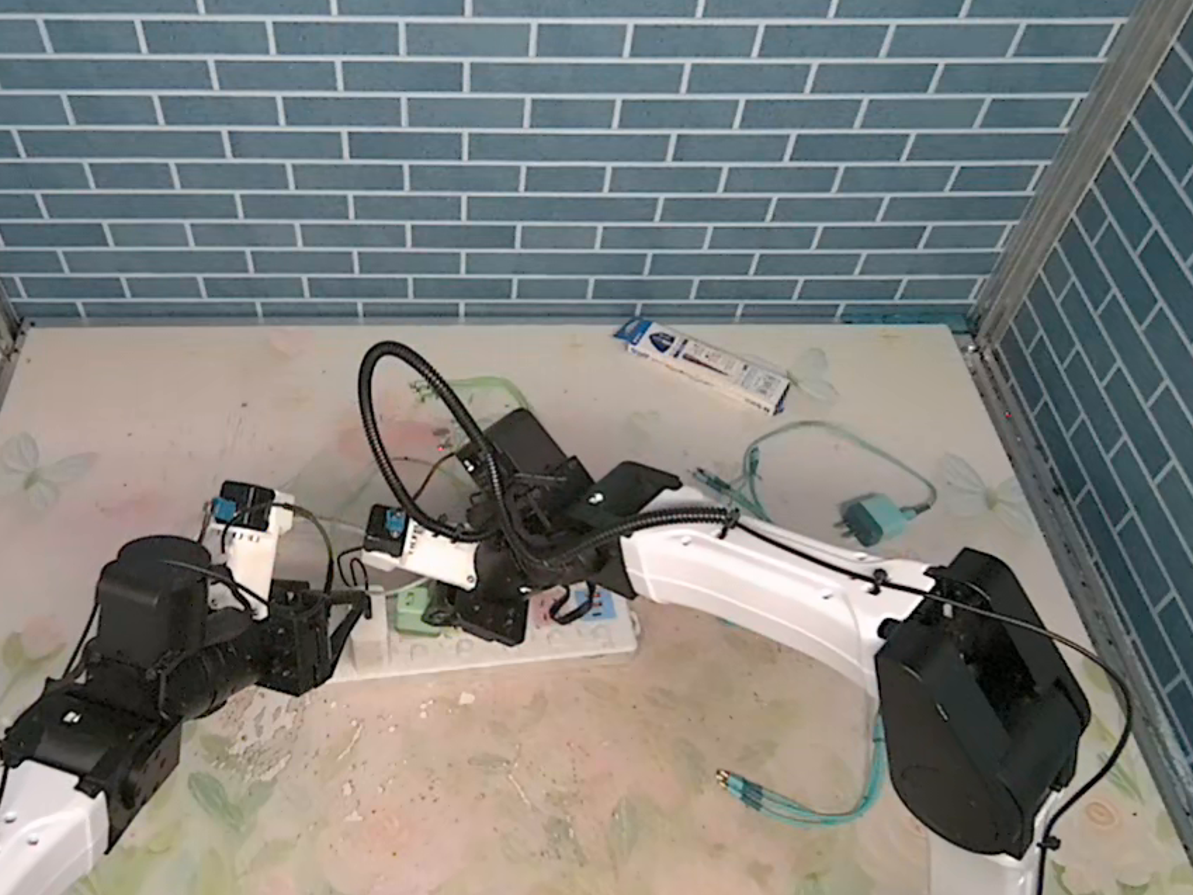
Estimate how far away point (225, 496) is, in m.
0.724
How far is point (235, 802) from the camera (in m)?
0.878
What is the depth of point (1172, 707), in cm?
97.6
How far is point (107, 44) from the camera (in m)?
1.002
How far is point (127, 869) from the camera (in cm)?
84.1
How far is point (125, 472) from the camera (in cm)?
110.9
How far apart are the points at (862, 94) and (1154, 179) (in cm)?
28.2
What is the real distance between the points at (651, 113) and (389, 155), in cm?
27.6
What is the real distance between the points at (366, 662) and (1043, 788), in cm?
53.5
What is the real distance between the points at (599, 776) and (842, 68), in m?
0.717
